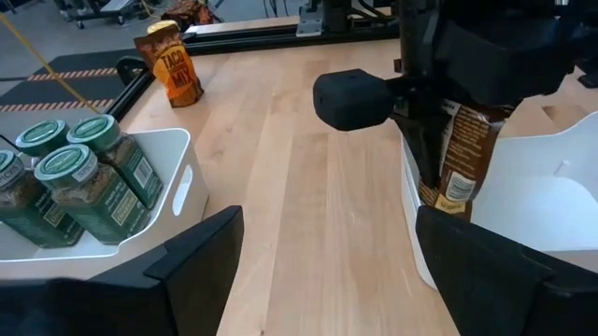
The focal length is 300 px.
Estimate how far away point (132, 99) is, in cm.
54.3
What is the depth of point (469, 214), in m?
0.241
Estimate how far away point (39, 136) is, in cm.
28.9
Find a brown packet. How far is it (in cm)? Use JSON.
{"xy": [161, 47], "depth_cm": 44.9}
